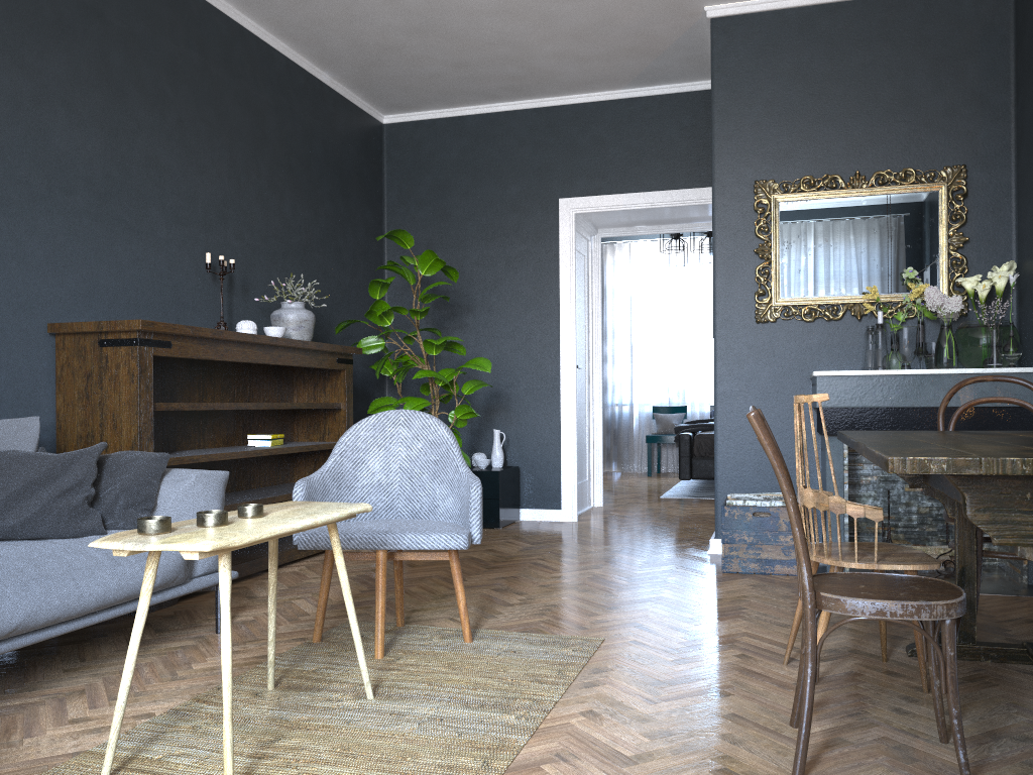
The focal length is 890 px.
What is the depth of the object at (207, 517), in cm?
212.3
